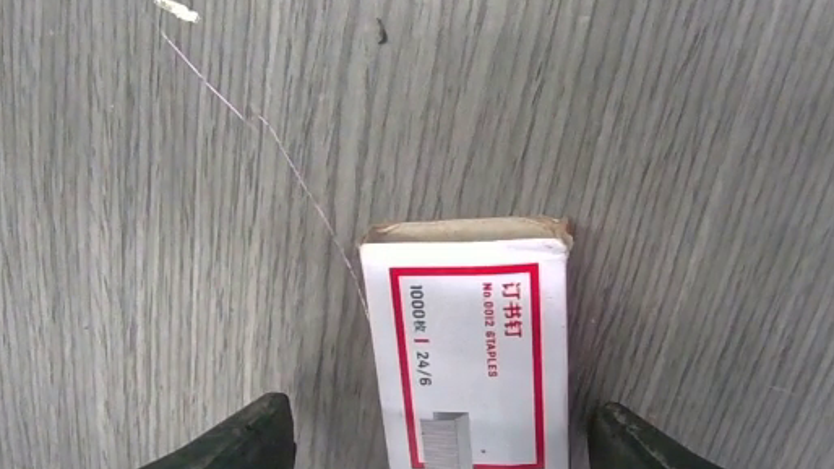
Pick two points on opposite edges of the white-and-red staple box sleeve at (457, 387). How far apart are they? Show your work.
True size ≈ 3.6 cm
Opposite edges: (379, 392), (567, 382)
Size in pixels = √((567 − 379)² + (392 − 382)²) = 188 px
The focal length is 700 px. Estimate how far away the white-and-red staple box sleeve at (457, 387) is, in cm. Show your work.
Depth = focal length × true size ÷ size in pixels = 700 × 3.6 ÷ 188 = 13.4 cm
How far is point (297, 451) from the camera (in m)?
0.163
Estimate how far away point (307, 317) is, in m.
0.149
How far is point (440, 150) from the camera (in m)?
0.132
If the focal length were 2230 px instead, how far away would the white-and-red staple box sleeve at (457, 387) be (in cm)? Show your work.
Depth = focal length × true size ÷ size in pixels = 2230 × 3.6 ÷ 188 = 42.7 cm
